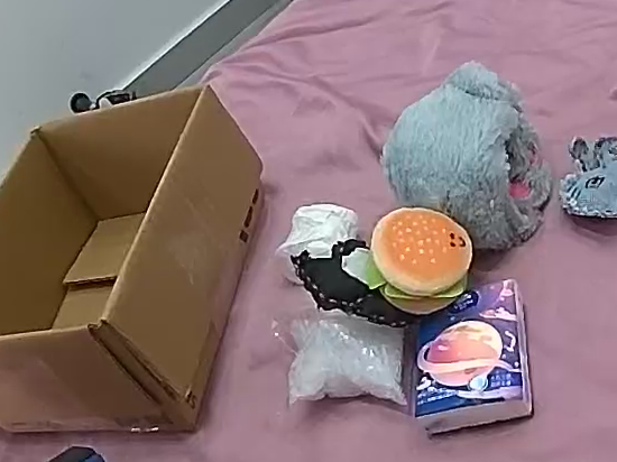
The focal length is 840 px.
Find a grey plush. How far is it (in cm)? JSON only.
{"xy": [466, 160], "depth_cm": 41.1}
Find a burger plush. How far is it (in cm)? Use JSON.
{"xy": [420, 251], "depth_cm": 39.2}
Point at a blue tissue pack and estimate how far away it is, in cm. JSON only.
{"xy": [471, 373], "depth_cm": 36.9}
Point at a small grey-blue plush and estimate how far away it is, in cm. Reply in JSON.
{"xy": [611, 178], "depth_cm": 42.0}
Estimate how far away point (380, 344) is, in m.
0.41
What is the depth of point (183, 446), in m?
0.43
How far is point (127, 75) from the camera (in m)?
1.65
